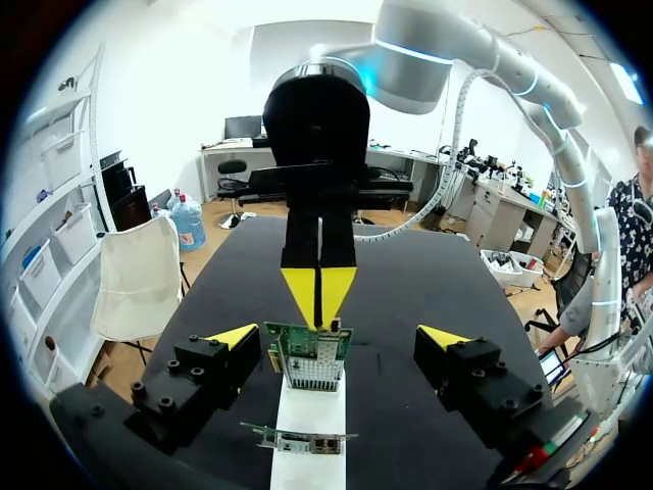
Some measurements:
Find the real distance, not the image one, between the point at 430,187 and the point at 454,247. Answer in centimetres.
235.3 cm
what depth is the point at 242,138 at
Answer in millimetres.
2570 mm
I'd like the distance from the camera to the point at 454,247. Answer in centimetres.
54.6 cm
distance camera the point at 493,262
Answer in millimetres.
1494 mm
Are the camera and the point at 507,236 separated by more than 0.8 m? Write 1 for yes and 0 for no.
1
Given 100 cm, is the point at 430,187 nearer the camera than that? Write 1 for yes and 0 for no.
0
